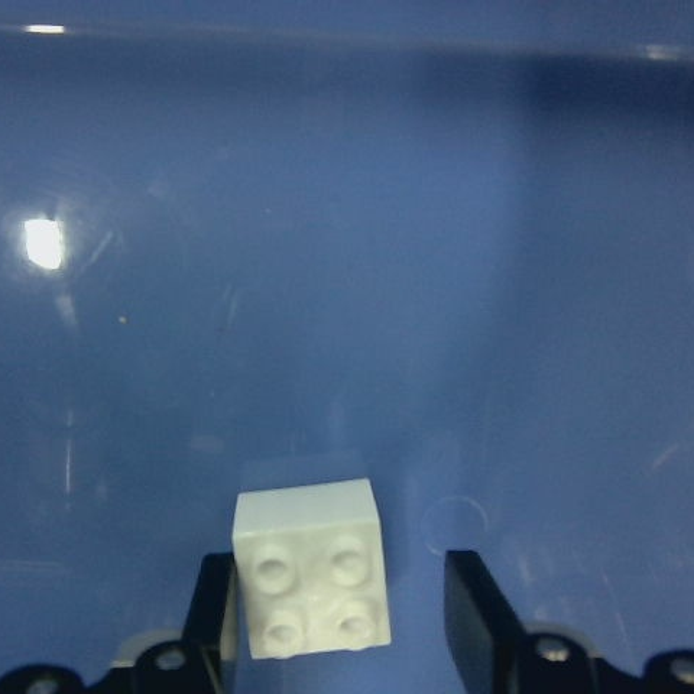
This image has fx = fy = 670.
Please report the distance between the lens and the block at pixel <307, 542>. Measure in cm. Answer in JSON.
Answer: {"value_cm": 14.5}
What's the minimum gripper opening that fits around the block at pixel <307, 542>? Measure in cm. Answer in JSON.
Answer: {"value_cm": 3.2}
